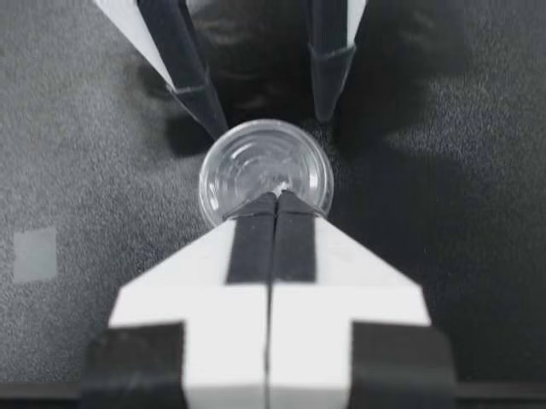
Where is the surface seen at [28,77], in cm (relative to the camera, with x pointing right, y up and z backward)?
(-10.9, 6.1, -24.5)

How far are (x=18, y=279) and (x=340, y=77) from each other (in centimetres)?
15.0

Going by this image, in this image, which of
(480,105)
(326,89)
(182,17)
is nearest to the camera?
(182,17)

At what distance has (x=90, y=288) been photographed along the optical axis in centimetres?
21.5

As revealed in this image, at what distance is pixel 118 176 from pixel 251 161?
2.96 inches

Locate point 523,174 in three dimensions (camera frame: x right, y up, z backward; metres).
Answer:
(0.095, 0.014, -0.203)

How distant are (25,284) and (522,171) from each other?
19.9 cm

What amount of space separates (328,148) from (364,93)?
0.028 meters

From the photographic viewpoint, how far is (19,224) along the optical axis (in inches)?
8.91

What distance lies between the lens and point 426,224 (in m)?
0.203

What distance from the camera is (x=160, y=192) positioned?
222 millimetres

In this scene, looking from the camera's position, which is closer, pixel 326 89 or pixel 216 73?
pixel 326 89

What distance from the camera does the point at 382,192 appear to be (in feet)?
0.685

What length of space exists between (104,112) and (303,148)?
10.5 centimetres

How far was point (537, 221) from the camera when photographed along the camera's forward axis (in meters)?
0.198

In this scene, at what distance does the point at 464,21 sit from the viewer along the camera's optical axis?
0.728ft

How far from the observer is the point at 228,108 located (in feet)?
0.745

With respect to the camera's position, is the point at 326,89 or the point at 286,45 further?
the point at 286,45

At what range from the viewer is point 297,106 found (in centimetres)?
22.3

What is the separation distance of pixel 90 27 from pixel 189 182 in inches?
3.62

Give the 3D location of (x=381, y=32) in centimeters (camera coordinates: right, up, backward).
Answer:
(4.6, 7.5, -22.6)

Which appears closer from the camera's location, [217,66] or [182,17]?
[182,17]

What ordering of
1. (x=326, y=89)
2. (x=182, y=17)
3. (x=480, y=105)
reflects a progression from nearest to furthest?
(x=182, y=17) < (x=326, y=89) < (x=480, y=105)
